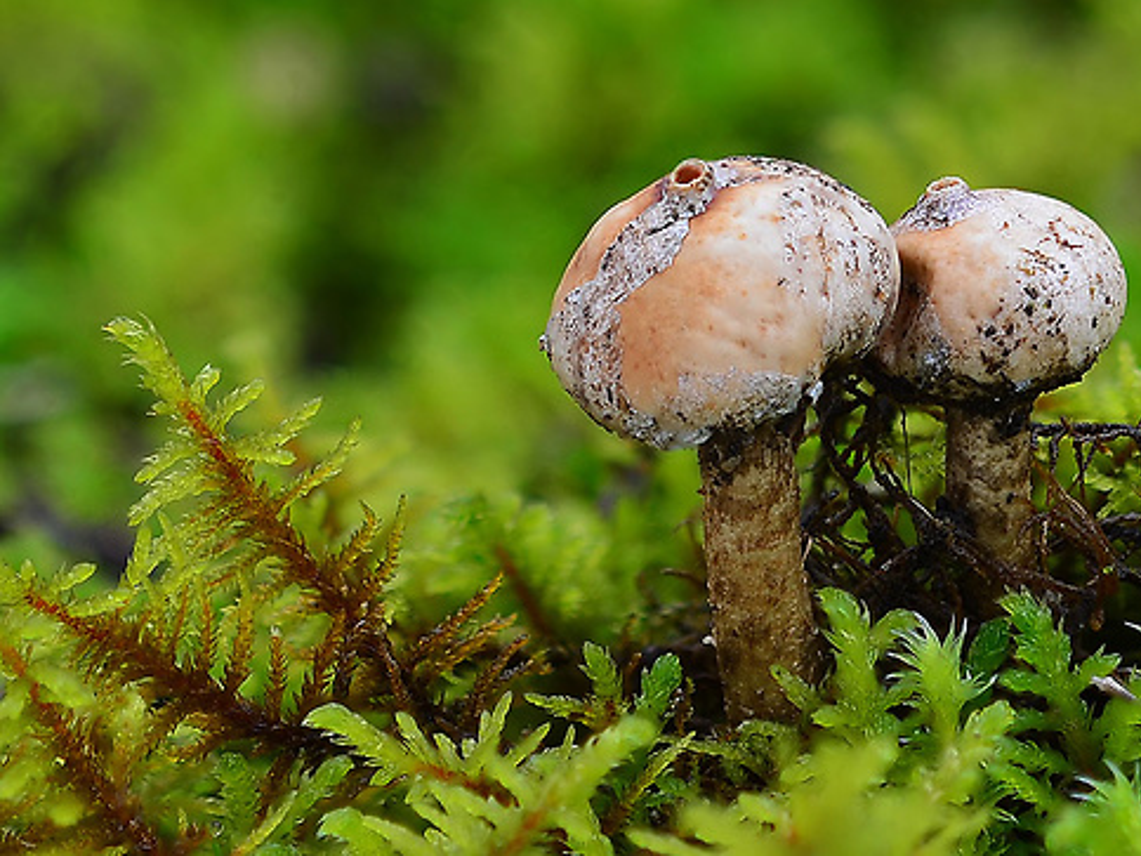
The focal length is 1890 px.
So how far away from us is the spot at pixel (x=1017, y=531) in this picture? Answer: 6.0 cm
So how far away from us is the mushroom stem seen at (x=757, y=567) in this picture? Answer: 5.8 cm
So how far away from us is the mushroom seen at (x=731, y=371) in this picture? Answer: 5.2 cm
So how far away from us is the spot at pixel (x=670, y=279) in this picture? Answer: 5.2 cm
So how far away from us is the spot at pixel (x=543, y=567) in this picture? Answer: 6.7 cm
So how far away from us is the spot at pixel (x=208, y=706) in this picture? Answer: 5.8 cm
